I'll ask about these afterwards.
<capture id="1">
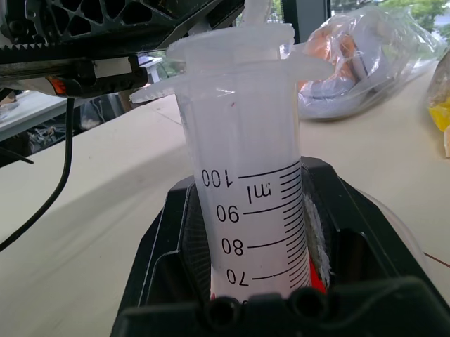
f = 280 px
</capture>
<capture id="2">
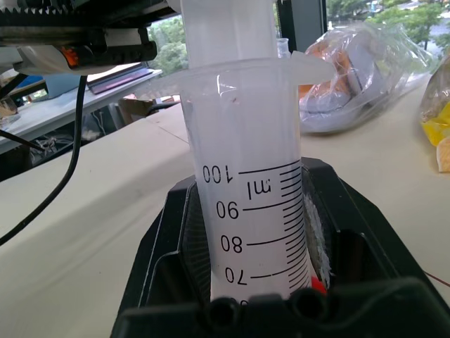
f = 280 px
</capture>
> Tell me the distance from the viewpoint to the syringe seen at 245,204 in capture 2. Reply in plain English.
The depth of the syringe seen at 245,204 in capture 2 is 2.9 in.
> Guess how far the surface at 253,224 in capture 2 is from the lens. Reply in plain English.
The estimated depth of the surface at 253,224 in capture 2 from the camera is 3.0 in.
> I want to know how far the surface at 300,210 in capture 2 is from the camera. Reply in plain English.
The estimated depth of the surface at 300,210 in capture 2 from the camera is 3.2 in.
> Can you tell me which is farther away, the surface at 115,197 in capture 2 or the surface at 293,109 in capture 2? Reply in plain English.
Between the surface at 115,197 in capture 2 and the surface at 293,109 in capture 2, the greater distance from the camera belongs to the surface at 115,197 in capture 2.
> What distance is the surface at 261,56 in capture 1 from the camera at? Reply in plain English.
From the lens, the surface at 261,56 in capture 1 is about 2.8 in away.
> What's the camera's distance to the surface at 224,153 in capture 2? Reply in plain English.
The surface at 224,153 in capture 2 sits 2.9 in from the camera.
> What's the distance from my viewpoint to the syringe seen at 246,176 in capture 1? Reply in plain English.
Looking through the camera, the syringe seen at 246,176 in capture 1 is about 2.8 in away.
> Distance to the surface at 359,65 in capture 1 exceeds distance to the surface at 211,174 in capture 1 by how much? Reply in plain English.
The difference in camera distance, the surface at 359,65 in capture 1 minus the surface at 211,174 in capture 1, is 11.0 in.
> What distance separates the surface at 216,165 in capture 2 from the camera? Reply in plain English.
By my estimate, the surface at 216,165 in capture 2 is 3.0 in from the camera.
